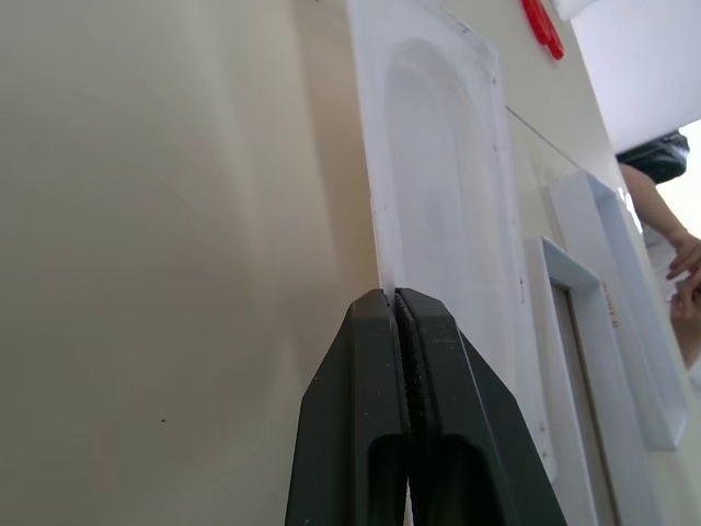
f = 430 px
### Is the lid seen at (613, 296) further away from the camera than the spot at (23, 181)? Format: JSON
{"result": true}

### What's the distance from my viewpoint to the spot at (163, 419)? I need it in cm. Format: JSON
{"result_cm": 7.5}

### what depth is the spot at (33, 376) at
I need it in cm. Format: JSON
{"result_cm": 6.2}

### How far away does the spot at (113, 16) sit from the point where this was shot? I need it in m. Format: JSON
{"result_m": 0.089}

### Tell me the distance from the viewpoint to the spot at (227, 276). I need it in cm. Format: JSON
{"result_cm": 9.1}

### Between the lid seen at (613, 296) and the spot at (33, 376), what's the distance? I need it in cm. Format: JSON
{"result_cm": 30.1}

